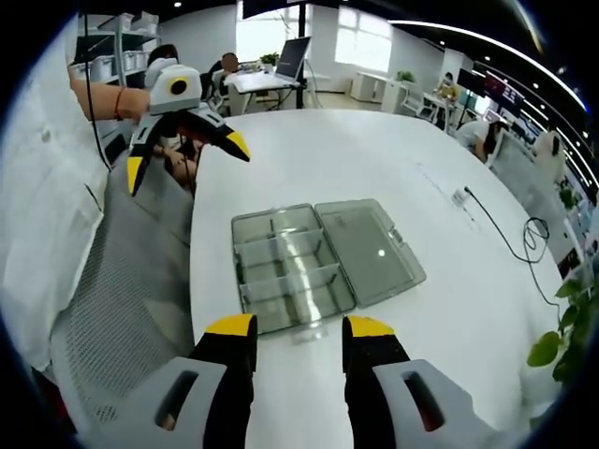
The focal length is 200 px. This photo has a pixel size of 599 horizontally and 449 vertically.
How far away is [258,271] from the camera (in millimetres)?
263

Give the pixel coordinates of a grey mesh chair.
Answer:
(132, 282)

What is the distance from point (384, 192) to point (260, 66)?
10.853 feet

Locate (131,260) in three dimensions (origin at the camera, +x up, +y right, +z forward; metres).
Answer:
(-0.042, -0.222, 0.187)

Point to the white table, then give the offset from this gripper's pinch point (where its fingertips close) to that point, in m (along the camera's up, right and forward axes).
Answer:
(374, 159), offset (0.247, 0.196, 0.357)

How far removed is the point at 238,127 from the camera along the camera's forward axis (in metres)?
0.599

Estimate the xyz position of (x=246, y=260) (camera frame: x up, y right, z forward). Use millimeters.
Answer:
(-43, -72, 258)

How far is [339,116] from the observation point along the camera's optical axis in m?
0.710

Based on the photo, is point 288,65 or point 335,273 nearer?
point 335,273

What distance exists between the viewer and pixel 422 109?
2451mm

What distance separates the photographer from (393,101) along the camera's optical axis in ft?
9.510

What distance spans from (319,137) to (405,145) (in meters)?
0.311

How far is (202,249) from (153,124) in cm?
19.8

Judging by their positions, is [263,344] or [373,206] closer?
[263,344]

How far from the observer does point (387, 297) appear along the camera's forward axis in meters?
0.207

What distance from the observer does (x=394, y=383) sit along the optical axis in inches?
1.77

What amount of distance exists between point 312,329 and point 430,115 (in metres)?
3.942

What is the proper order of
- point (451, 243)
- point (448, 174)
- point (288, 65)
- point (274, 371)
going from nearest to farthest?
point (274, 371) → point (451, 243) → point (448, 174) → point (288, 65)

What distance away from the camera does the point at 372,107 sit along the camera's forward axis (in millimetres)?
3653

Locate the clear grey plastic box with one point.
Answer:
[285,271]
